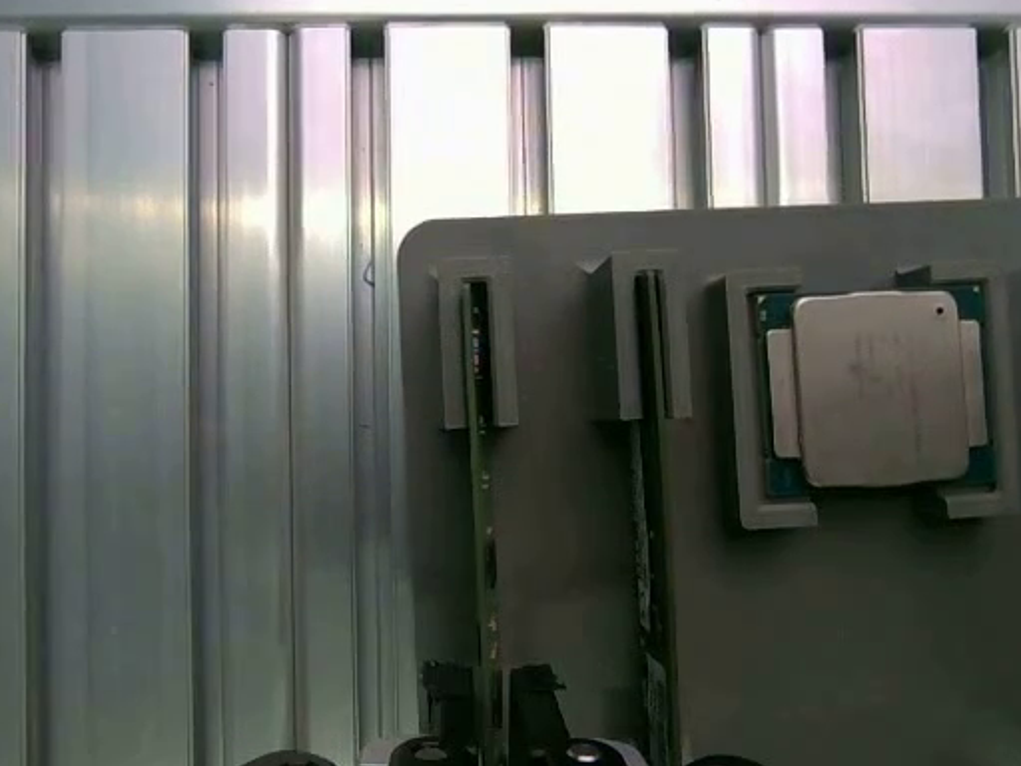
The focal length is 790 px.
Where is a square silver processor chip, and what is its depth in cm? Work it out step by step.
Pixel: (874, 387)
Edges: (875, 294), (887, 485)
Span in the image = sqrt((887 - 875)^2 + (485 - 294)^2) = 191 px
Real span: about 4.2 cm
Distance from the camera = focal length * real span / span in the image = 790 * 4.2 / 191 = 17.4 cm
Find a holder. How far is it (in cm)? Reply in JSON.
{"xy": [854, 647], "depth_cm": 18.3}
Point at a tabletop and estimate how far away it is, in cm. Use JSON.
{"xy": [56, 407], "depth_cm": 18.7}
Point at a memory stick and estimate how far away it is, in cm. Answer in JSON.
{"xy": [487, 487], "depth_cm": 17.6}
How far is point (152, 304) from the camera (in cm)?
18.9
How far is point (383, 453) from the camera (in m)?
0.189
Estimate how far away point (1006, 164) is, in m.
0.198
